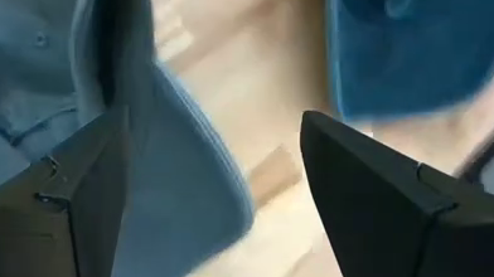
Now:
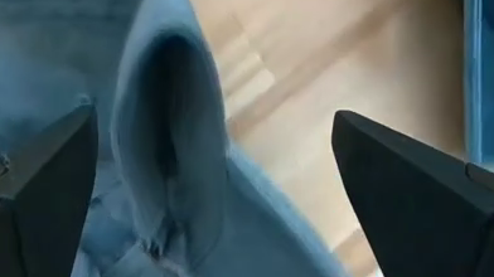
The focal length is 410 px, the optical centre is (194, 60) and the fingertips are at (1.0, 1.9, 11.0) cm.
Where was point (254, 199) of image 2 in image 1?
[177, 106]
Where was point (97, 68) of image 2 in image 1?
[54, 13]
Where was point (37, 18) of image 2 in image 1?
out of view
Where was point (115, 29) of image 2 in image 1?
out of view
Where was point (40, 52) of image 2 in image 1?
out of view
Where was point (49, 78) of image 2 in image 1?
[16, 15]
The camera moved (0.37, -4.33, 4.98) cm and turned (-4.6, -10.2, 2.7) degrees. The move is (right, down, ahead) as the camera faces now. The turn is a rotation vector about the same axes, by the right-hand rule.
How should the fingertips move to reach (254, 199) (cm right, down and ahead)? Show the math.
Same point in image 1: (177, 106)
Lens distortion: small
Corrected for the turn = (177, 106) rotated by (4.6, 10.2, -2.7) degrees = (252, 72)
Disparity in y = 72 - 199 = -127 px
Pixels from centre = 72 - 60 = 12 px
Depth = (focal length * move down - pixels from centre * move ahead) / disparity = (410 * (-4.33) - 12 * 4.98) / (-127) = (-1775.3 - 59.76) / (-127) = -1835.06 / (-127) = 14.4 cm
Right of the camera = (x - centre x) * depth / focal length = (254 - 194) * 14.4 / 410 = 2.1 cm
Down from the camera = (y - centre y) * depth / focal length = (199 - 60) * 14.4 / 410 = 4.9 cm
From the fingertips = (right, down, depth) - fingertips = (2.1, 4.9, 14.4) - (1.0, 1.9, 11.0) = (1.1, 3.0, 3.4) cm
Between the fingers? no
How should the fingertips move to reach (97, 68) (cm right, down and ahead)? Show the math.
Same point in image 1: (54, 13)
Lens distortion: small
Corrected for the turn = (54, 13) rotated by (4.6, 10.2, -2.7) degrees = (128, -13)
Disparity in y = -13 - 68 = -81 px
Pixels from centre = -13 - 60 = -73 px
Depth = (focal length * move down - pixels from centre * move ahead) / disparity = (410 * (-4.33) - (-73) * 4.98) / (-81) = (-1775.3 - (-363.54)) / (-81) = -1411.76 / (-81) = 17.4 cm
Right of the camera = (x - centre x) * depth / focal length = (97 - 194) * 17.4 / 410 = -4.1 cm
Down from the camera = (y - centre y) * depth / focal length = (68 - 60) * 17.4 / 410 = 0.3 cm
From the fingertips = (right, down, depth) - fingertips = (-4.1, 0.3, 17.4) - (1.0, 1.9, 11.0) = (-5.1, -1.6, 6.4) cm
Between the fingers? no
